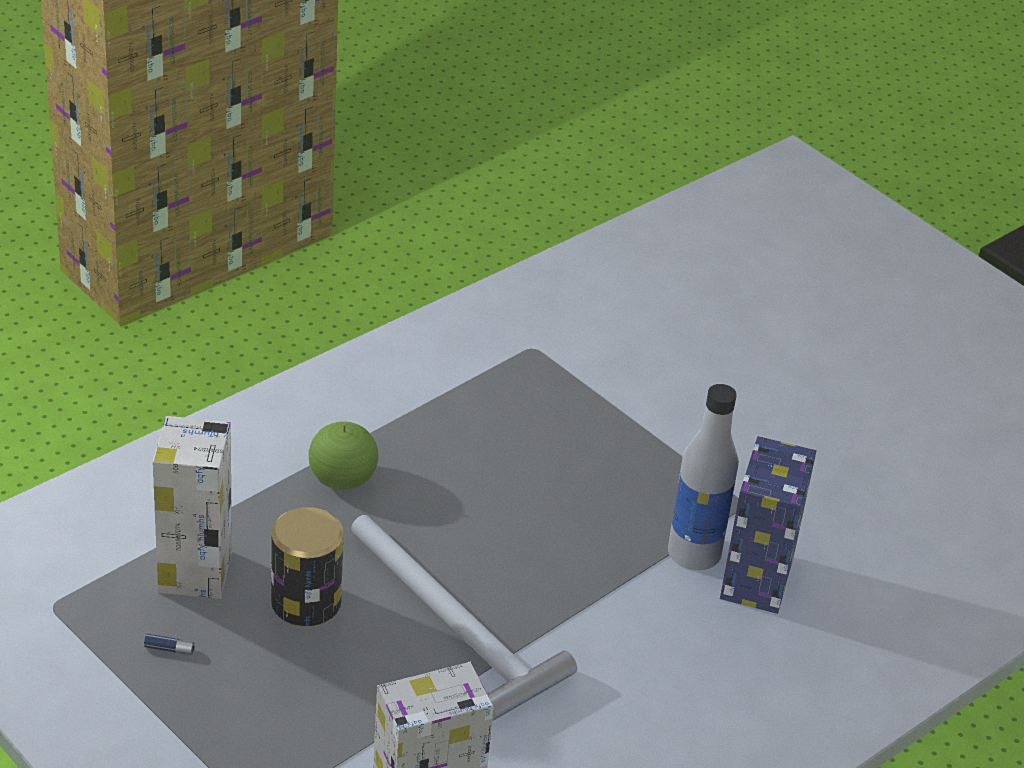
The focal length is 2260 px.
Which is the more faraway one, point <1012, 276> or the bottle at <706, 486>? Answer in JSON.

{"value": "point <1012, 276>"}

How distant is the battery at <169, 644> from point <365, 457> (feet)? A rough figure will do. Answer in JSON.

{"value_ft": 1}

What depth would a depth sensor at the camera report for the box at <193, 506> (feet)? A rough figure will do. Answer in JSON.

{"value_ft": 8}

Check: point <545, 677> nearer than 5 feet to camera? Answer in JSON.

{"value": false}

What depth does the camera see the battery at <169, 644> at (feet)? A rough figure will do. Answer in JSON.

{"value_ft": 8}

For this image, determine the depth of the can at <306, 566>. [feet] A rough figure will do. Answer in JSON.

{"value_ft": 8}

